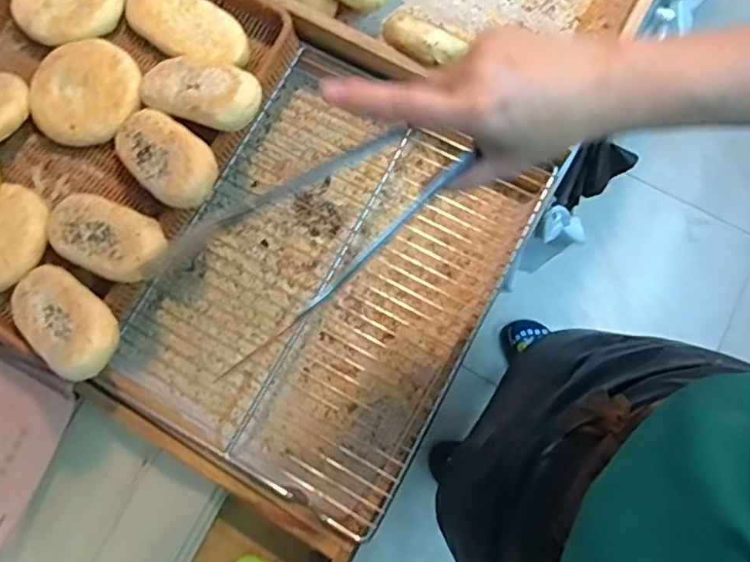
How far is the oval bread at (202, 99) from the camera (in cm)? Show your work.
Edge pixels: (144, 74), (259, 110)
Physical size ≈ 11.4 cm
Apparent size = √((259 - 144)² + (110 - 74)²) = 121 px
Focal length ≈ 610 px
Distance from the camera = focal length · physical size / apparent size = 610 · 11.4 / 121 = 57.5 cm
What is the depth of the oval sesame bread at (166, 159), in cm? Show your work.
Edge pixels: (122, 124), (209, 196)
Physical size ≈ 10.3 cm
Apparent size = √((209 - 122)² + (196 - 124)²) = 113 px
Distance from the camera = focal length · physical size / apparent size = 610 · 10.3 / 113 = 55.6 cm
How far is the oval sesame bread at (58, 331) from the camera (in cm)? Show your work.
Edge pixels: (23, 277), (105, 367)
Physical size ≈ 10.5 cm
Apparent size = √((105 - 23)² + (367 - 277)²) = 122 px
Distance from the camera = focal length · physical size / apparent size = 610 · 10.5 / 122 = 52.5 cm
